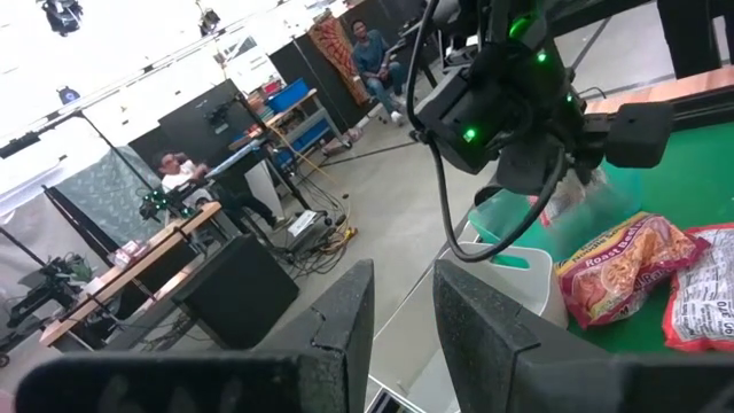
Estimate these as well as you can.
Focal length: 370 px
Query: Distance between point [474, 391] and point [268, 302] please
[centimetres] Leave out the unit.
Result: 259.1
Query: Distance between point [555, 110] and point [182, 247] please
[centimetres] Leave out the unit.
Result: 282.9
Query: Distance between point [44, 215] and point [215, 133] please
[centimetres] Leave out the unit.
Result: 222.1
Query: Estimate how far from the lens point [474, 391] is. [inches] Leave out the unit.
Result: 3.0
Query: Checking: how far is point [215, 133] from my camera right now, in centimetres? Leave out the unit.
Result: 299.9
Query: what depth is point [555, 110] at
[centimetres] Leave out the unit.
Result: 32.0
